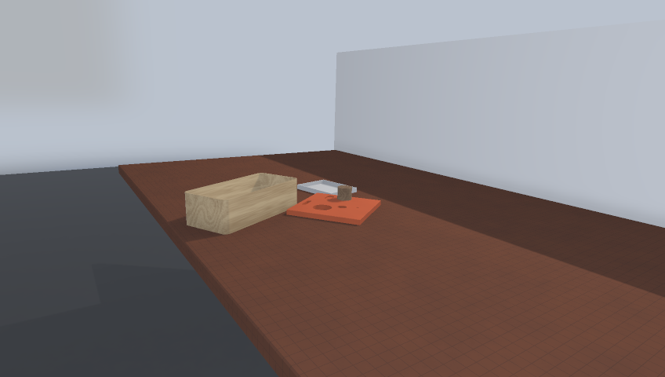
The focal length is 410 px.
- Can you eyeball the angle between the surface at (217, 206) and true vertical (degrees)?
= 0
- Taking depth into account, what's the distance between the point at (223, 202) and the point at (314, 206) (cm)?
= 24
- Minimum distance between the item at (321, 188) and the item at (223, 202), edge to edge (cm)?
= 11
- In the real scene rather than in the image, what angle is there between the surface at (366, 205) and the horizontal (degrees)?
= 0
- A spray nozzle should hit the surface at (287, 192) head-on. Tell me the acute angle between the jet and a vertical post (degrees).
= 90
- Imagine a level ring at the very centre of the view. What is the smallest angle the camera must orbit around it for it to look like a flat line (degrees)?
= 14
